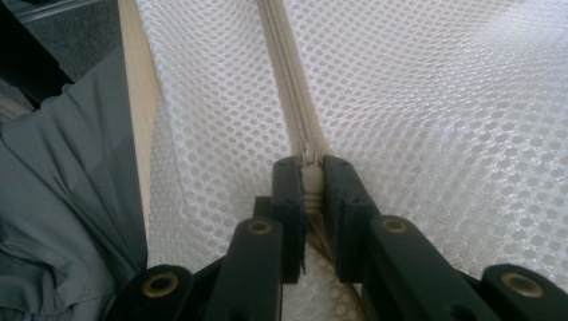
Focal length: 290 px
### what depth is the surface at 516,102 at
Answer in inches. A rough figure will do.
4 in

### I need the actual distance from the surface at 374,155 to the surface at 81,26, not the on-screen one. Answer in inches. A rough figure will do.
50 in

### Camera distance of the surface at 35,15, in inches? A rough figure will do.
41 in

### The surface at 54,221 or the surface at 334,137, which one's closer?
The surface at 334,137

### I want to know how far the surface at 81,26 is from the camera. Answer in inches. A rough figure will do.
40 in

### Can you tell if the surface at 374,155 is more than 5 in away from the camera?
No

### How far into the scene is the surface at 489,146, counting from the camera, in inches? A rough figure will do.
3 in

